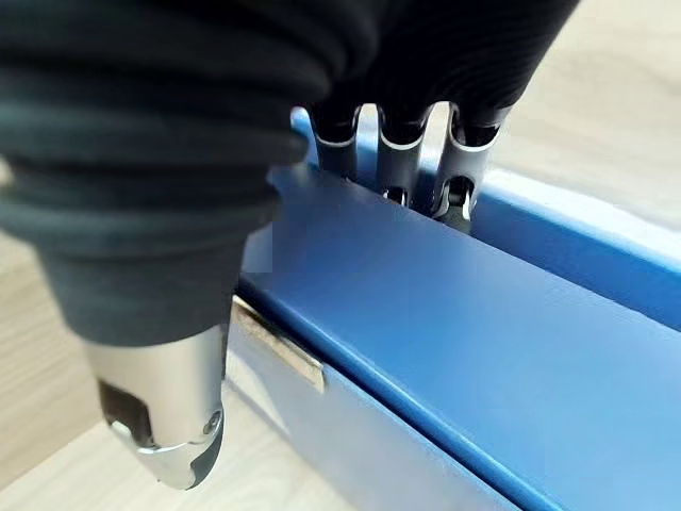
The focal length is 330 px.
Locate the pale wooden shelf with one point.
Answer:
(43, 351)

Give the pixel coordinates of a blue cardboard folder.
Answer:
(447, 351)

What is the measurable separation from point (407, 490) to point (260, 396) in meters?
0.062

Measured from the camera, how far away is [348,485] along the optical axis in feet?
0.452

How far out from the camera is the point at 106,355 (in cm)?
6.1

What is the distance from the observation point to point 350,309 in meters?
0.081

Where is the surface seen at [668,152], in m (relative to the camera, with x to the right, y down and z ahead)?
(0.408, -0.141, 0.387)

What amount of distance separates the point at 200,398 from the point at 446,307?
61 millimetres

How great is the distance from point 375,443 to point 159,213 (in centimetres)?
7.9

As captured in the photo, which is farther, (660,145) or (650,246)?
(660,145)

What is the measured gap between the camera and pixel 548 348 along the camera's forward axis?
76 mm

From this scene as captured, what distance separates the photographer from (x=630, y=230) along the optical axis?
0.447 ft

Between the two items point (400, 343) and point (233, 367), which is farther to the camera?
point (233, 367)

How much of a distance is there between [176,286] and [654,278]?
165 millimetres

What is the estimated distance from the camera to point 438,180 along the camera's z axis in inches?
5.07

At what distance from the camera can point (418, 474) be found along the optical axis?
0.275 ft

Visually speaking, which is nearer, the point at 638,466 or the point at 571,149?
the point at 638,466

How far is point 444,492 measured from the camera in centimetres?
8.3

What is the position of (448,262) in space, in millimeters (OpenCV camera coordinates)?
(34, -2, 93)
